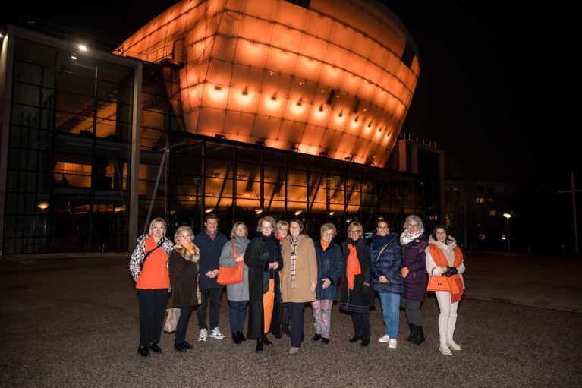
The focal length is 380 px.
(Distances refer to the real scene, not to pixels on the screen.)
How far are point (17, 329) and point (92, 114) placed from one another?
23804 millimetres

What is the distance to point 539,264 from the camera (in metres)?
20.3

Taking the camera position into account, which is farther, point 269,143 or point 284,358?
point 269,143

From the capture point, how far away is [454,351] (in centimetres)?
556

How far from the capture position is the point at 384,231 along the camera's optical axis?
254 inches

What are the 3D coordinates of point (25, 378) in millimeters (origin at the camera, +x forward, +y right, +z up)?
(4478, -3110, -2159)

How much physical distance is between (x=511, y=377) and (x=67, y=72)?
28.1 m

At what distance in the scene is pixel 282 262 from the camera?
585 cm

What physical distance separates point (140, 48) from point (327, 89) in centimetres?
1660

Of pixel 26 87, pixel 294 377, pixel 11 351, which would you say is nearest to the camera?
pixel 294 377

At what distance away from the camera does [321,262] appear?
20.5 ft

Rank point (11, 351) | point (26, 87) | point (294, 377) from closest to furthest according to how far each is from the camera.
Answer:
point (294, 377) → point (11, 351) → point (26, 87)

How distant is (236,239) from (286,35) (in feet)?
77.0

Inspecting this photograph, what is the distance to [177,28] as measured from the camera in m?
28.4

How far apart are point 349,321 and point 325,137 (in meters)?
23.6

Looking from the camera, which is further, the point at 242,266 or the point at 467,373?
the point at 242,266

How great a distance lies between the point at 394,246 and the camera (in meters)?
6.15

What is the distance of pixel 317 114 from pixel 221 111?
748 centimetres

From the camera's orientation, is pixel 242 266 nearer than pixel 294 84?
Yes

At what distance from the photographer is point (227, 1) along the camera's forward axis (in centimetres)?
2480

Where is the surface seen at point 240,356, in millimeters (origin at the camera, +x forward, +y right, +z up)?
(5343, -711, -2270)

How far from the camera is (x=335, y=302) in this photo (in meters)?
9.50

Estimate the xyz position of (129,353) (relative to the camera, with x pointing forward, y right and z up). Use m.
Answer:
(5.42, -2.29, -2.26)
